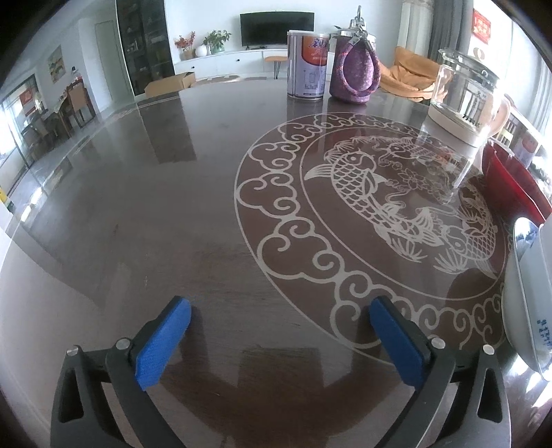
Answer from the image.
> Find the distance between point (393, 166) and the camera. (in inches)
About 7.6 in.
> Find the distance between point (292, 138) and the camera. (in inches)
About 8.5 in.
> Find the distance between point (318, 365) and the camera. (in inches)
About 3.7 in.
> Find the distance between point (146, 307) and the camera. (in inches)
About 4.4 in.
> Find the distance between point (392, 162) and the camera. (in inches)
About 7.7 in.
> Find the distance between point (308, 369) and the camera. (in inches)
About 3.7 in.
